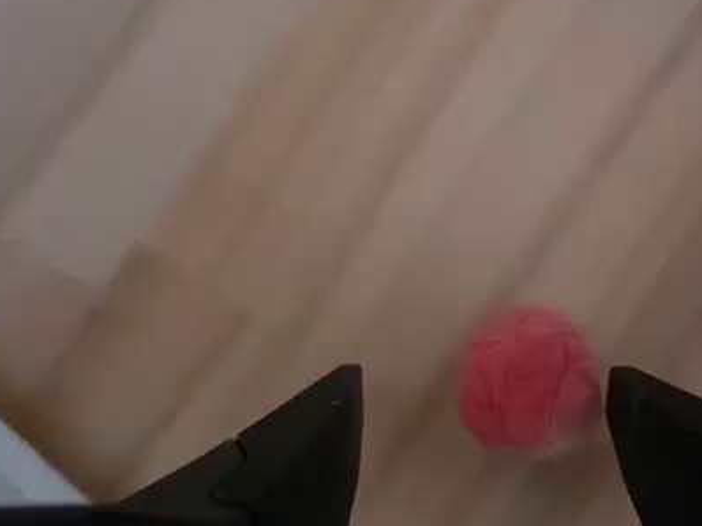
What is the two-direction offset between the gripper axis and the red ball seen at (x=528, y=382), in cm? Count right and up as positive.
0.7, 0.6

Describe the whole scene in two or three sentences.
A round, crumpled-looking red object sits on a light wood-patterned surface, close to the right one of two black gripper fingers. The fingers come in from the bottom and right edges, and part of something pale shows in the bottom-left corner. The picture is dim and a little blurry.

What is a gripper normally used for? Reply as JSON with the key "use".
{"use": "grasping, holding and moving objects"}

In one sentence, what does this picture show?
It shows a round red object on a wood-patterned surface, with the black fingers of a gripper on either side of it.

